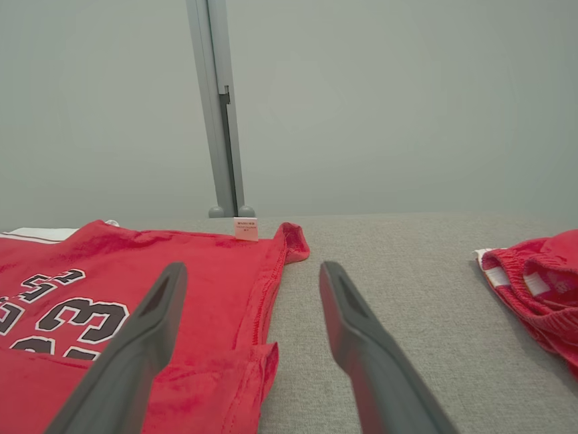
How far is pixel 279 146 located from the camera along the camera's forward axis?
0.740 m

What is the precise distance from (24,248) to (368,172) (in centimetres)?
65.1

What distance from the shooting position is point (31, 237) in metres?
0.378

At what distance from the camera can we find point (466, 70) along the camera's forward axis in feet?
2.213

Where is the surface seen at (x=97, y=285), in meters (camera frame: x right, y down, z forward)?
(-0.185, 0.066, 0.295)

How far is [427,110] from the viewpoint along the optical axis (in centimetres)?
70.7

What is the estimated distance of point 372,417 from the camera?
66 millimetres

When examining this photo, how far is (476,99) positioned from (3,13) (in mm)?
957

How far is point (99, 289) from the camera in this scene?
0.289m

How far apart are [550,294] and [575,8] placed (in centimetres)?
62.6

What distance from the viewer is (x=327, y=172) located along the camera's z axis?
76.6 cm

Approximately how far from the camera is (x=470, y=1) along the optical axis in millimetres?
625

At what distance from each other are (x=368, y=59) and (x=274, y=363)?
24.48 inches

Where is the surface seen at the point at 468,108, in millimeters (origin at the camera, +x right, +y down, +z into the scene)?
(346, -211, 705)

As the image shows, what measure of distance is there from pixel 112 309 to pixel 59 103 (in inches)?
25.56

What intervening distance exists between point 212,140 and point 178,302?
2.264 ft

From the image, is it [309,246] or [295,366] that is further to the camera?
[309,246]

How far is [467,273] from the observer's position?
1.068 ft

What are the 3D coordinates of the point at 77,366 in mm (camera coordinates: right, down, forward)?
(-147, 104, 205)

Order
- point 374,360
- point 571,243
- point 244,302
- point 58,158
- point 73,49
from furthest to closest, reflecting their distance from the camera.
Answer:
point 58,158, point 73,49, point 571,243, point 244,302, point 374,360

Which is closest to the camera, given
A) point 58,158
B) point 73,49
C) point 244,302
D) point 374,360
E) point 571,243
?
point 374,360

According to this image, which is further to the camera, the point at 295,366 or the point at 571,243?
the point at 571,243

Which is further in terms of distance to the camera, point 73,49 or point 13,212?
point 13,212
